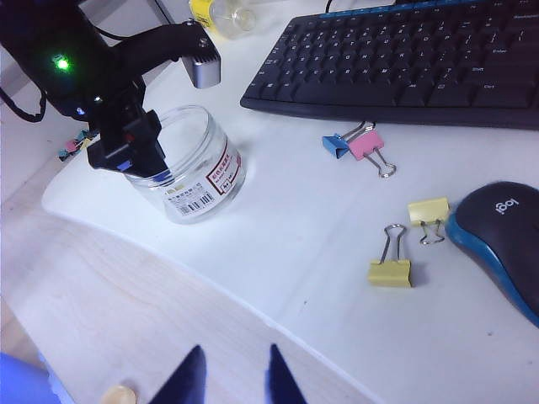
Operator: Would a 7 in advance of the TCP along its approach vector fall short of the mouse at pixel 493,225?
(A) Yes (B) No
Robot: (B)
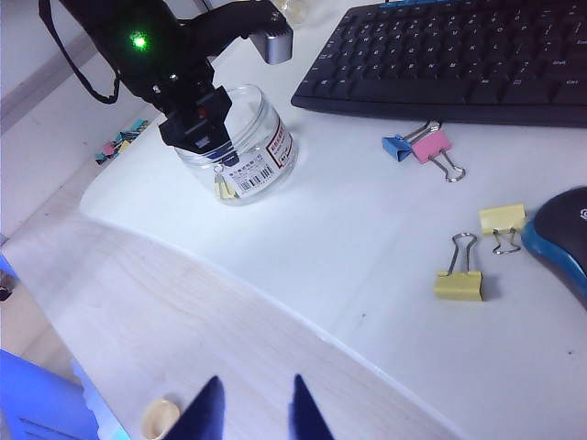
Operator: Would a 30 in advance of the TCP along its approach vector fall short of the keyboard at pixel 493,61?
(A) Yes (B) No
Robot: (B)
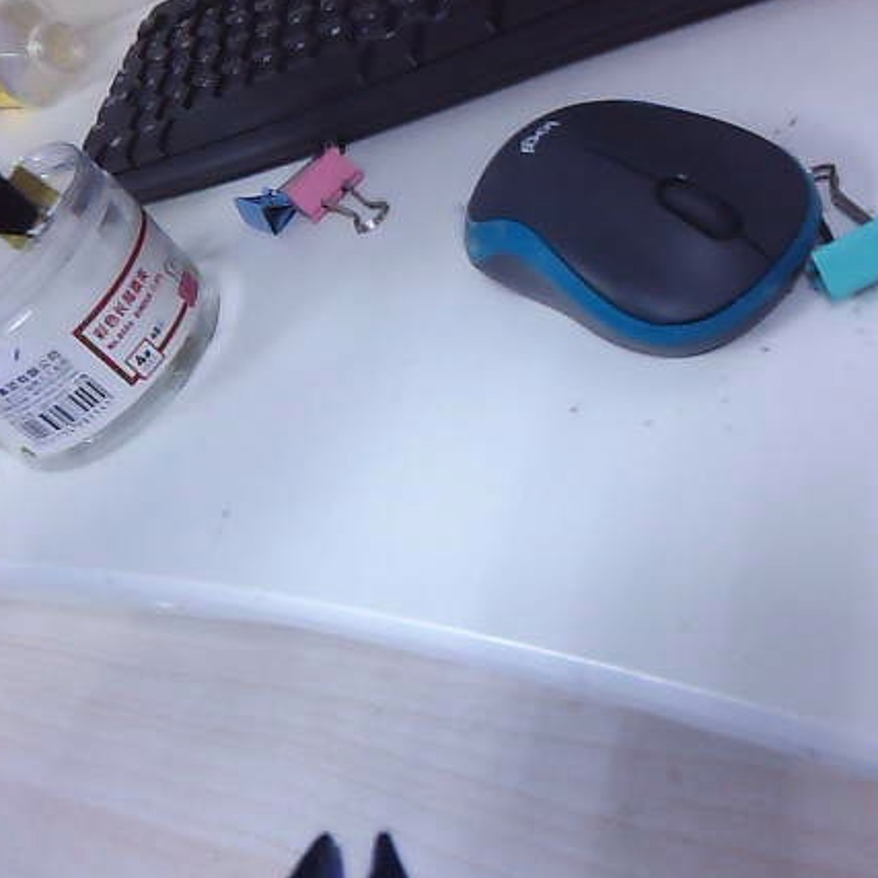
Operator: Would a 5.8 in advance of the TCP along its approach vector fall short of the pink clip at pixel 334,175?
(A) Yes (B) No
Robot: (A)
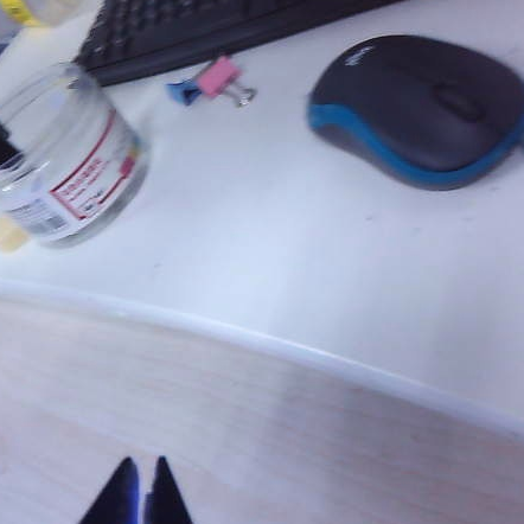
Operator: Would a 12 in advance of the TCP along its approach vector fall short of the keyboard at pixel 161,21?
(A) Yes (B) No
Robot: (A)
